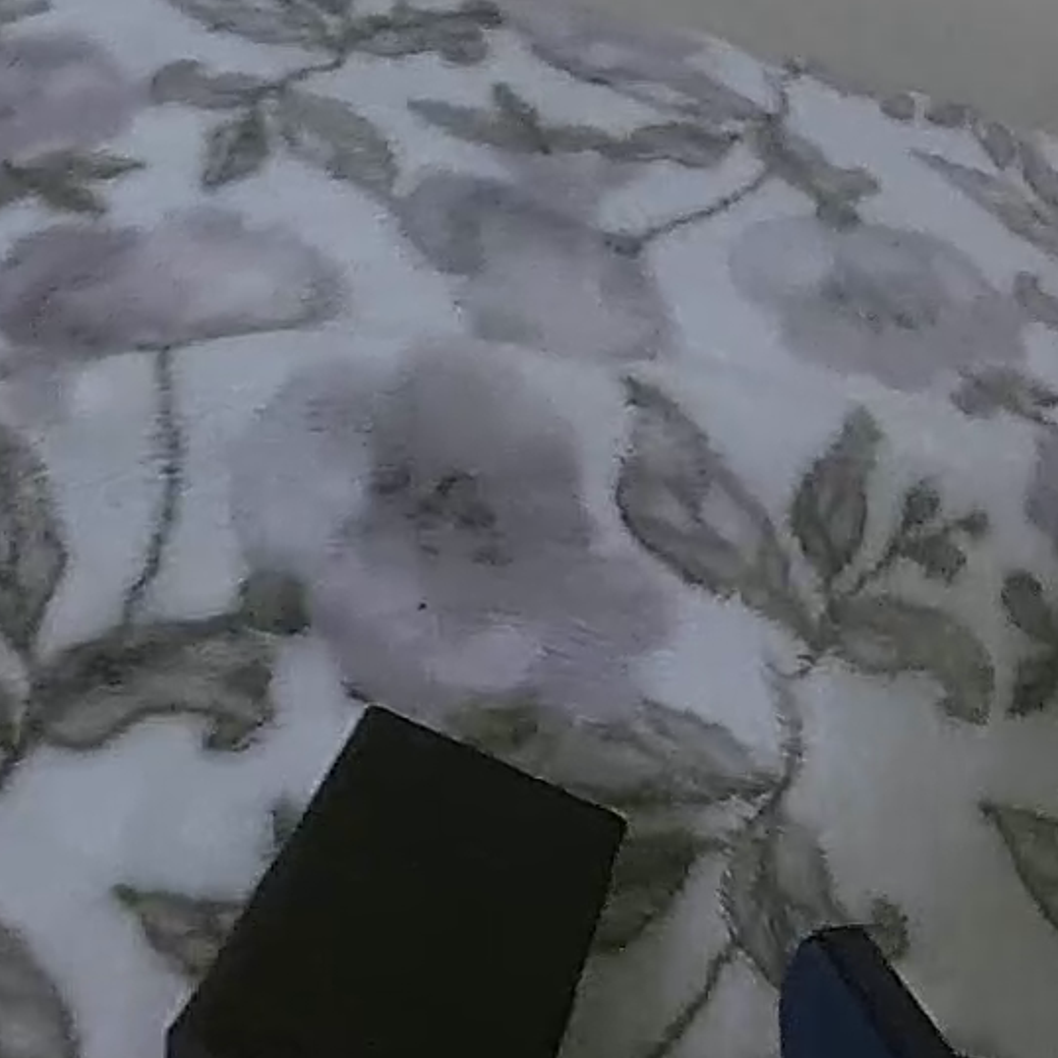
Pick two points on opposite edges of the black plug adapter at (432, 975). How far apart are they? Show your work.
True size ≈ 3.9 cm
Edge pixels: (251, 894), (565, 1035)
Size in the image = √((565 - 251)² + (1035 - 894)²) = 344 px
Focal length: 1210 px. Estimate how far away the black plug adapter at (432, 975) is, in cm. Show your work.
Distance from the camera = focal length × true size / size in the image = 1210 × 3.9 / 344 = 13.7 cm
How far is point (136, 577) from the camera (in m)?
0.184
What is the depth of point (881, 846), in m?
0.176
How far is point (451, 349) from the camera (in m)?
0.214
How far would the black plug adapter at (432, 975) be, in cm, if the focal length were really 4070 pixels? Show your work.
Distance from the camera = focal length × true size / size in the image = 4070 × 3.9 / 344 = 46.1 cm
